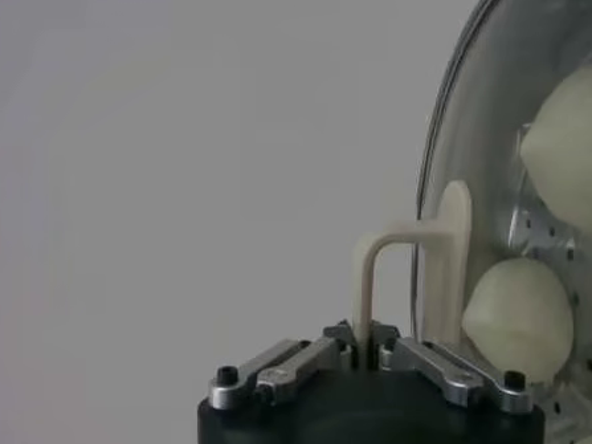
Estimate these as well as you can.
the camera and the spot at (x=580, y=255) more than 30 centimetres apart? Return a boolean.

false

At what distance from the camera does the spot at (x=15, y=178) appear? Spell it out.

forty-six centimetres

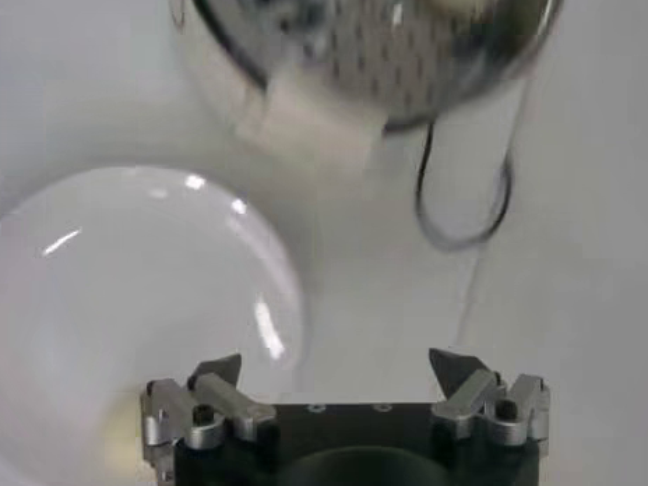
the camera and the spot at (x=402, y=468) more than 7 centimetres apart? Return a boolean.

true

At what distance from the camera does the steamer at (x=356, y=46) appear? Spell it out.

thirty-seven centimetres

